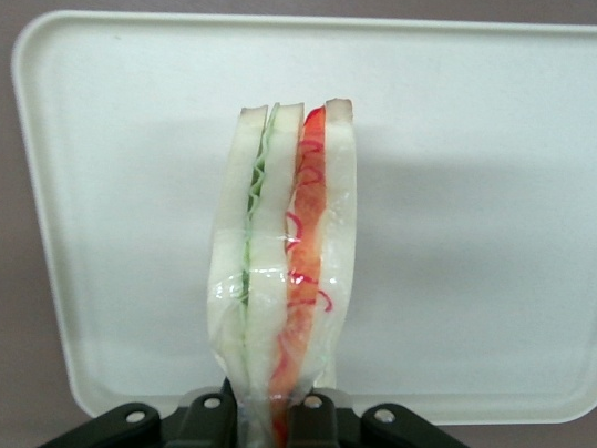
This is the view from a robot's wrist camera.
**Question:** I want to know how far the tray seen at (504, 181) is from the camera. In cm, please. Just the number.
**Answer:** 26.3

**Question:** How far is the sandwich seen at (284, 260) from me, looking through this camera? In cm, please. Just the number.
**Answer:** 12.6

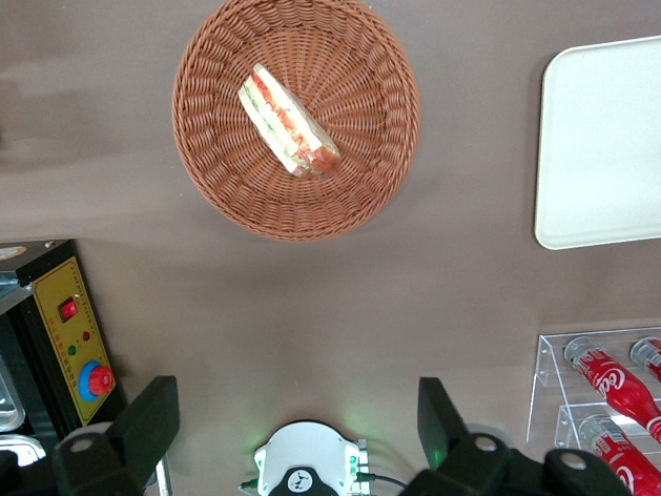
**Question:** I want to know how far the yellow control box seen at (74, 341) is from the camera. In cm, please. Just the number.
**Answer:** 56.9

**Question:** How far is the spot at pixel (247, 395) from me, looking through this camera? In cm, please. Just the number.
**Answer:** 69.4

